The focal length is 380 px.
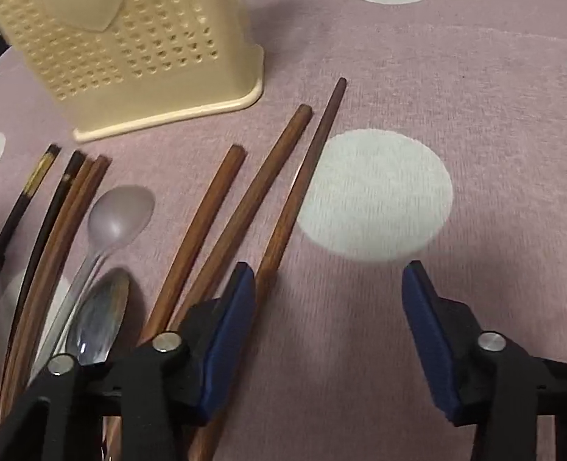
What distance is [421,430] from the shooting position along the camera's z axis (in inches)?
4.27

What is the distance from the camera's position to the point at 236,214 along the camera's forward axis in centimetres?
16.0

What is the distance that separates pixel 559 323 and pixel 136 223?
7.46 inches

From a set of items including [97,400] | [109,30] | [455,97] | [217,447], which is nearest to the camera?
[97,400]

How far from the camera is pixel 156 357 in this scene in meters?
0.08

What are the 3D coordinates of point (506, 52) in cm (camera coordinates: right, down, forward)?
(14.0, -11.0, 18.6)

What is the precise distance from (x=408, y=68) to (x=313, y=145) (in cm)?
7.9

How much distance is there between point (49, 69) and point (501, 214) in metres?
0.24

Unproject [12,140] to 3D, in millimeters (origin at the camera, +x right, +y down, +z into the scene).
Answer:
(-230, -63, 247)

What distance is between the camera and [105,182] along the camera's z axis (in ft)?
0.64

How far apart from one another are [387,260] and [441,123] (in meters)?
0.08

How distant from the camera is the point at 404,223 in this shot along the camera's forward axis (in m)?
0.15

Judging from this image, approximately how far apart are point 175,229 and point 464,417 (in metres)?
0.14

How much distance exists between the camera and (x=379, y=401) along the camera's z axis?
11.7cm

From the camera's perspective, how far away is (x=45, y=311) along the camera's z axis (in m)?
0.16

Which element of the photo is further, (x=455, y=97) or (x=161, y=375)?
(x=455, y=97)

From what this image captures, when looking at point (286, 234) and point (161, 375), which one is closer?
point (161, 375)

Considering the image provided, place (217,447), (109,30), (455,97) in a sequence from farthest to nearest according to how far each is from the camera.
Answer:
(455,97), (109,30), (217,447)

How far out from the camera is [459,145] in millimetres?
160

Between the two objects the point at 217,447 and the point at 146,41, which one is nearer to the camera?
the point at 217,447

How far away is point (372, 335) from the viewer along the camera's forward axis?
0.424ft

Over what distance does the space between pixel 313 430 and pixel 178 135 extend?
16.3cm

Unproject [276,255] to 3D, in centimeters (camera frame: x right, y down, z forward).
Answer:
(-0.3, 1.0, 15.1)
